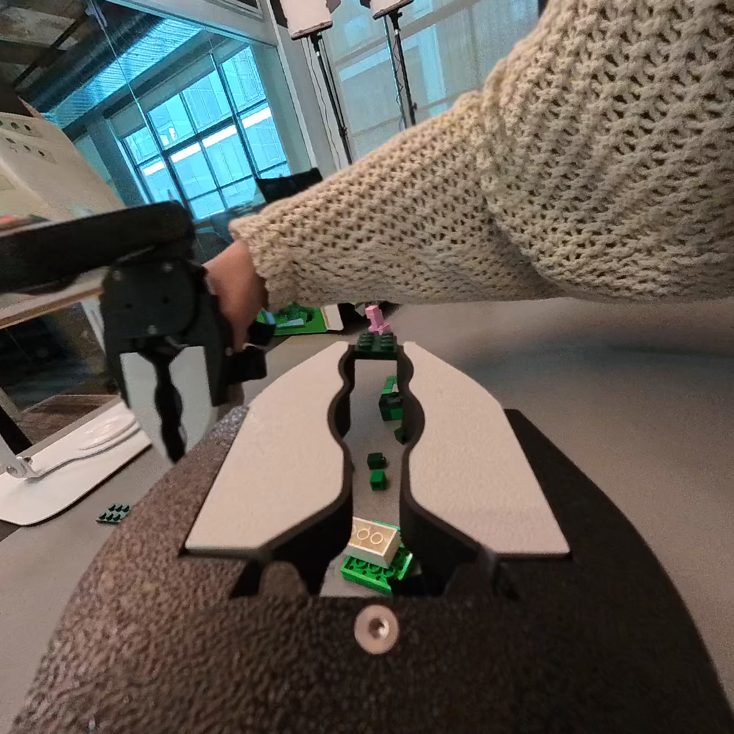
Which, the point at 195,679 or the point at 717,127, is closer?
the point at 195,679

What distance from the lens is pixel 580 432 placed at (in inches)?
9.12

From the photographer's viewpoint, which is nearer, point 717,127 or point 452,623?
point 452,623

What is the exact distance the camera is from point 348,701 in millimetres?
43

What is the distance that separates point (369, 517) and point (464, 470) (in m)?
0.156

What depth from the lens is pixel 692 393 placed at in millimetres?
236

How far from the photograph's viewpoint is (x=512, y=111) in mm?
233

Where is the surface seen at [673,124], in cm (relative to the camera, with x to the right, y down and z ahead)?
(13.8, -10.8, 16.6)

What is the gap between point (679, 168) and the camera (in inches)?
6.93

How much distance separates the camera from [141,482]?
320 millimetres

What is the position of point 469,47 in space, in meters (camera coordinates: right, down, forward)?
(0.966, -2.975, 3.492)

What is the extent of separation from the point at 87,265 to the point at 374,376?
0.253 m

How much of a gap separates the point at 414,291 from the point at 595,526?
27.6 cm

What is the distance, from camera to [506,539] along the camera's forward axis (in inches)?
2.51

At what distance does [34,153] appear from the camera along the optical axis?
1.303ft

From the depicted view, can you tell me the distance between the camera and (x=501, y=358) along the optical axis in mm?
345

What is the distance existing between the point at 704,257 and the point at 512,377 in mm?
143

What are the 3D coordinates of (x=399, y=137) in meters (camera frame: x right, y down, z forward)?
(0.026, -0.176, 0.288)

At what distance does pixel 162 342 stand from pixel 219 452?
0.224m
